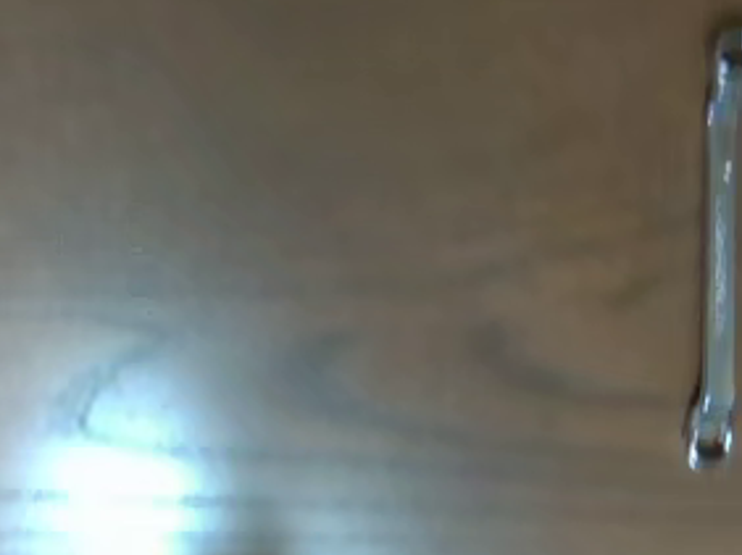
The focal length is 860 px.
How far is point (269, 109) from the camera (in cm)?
31.9
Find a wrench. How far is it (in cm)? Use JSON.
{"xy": [709, 427], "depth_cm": 33.7}
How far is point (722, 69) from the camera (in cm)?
30.8
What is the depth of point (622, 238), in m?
0.326
